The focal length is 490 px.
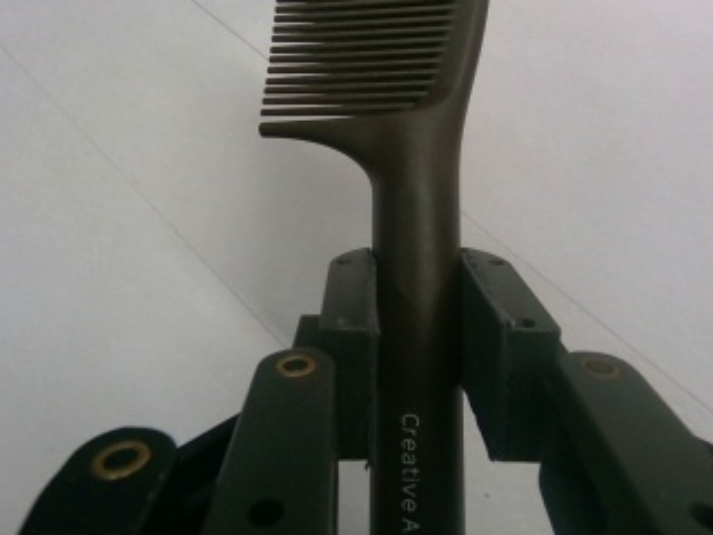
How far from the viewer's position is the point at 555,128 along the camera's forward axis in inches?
8.94

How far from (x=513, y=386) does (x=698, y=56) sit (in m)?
0.266

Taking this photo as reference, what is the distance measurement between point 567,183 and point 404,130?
152 millimetres

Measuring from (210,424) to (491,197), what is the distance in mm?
146

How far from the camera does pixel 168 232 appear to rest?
20.6cm

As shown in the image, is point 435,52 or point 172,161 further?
point 172,161

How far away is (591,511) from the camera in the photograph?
0.056 metres

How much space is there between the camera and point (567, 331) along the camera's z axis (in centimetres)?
18.4

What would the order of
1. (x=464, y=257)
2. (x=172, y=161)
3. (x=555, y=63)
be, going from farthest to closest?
(x=555, y=63) → (x=172, y=161) → (x=464, y=257)

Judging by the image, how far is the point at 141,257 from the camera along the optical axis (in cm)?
20.1

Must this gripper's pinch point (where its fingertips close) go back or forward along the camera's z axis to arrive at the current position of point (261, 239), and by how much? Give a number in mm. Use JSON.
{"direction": "forward", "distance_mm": 92}

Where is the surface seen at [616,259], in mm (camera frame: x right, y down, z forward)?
(108, -3, 197)

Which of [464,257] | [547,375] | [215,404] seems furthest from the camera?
[215,404]

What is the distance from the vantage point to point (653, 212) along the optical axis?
8.13 inches

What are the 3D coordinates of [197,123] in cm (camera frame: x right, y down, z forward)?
(-7.5, -6.8, 23.1)

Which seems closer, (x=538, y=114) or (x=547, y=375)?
(x=547, y=375)

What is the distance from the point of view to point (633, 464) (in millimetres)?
50

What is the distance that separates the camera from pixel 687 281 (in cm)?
19.2

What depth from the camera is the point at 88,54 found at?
25.1cm

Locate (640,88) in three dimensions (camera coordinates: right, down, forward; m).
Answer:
(0.143, -0.090, 0.237)

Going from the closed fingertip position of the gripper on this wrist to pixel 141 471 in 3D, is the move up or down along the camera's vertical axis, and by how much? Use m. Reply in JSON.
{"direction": "down", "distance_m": 0.017}

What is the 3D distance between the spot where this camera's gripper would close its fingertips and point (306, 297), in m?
0.086

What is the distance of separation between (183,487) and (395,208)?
0.183ft

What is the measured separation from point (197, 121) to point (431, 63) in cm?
17.1

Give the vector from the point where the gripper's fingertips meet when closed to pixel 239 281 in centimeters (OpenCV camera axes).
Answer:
(-5.9, -0.1, 8.4)

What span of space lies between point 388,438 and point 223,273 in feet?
0.430

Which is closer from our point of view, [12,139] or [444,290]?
[444,290]
